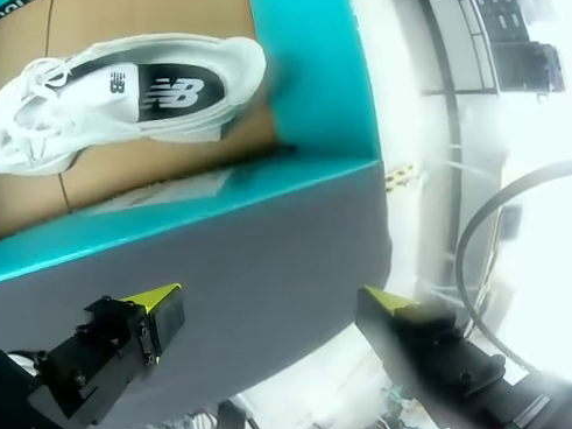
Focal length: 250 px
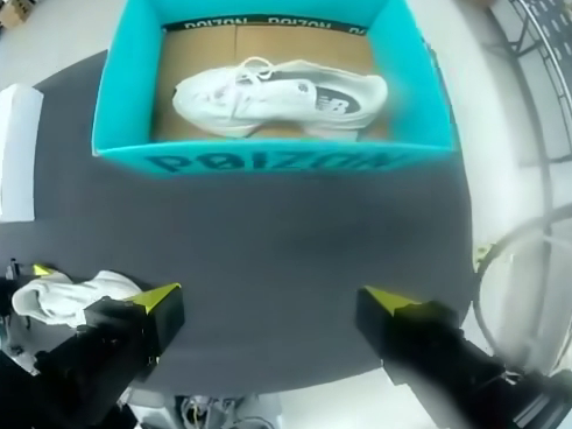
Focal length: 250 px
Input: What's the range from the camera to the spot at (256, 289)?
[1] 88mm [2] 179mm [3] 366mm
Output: [3] 366mm
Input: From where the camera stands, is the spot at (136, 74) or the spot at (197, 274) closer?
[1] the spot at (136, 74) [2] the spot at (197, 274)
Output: [1] the spot at (136, 74)
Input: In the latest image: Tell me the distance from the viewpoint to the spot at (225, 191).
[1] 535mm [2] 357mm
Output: [2] 357mm
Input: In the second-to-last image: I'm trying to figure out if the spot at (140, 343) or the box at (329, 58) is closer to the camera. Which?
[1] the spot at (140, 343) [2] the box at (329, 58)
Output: [1] the spot at (140, 343)
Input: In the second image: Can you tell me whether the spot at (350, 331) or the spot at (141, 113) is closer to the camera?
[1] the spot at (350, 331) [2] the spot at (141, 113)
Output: [2] the spot at (141, 113)
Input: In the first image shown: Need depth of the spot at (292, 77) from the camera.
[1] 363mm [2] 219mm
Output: [2] 219mm
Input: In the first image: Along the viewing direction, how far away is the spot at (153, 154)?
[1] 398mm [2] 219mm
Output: [2] 219mm
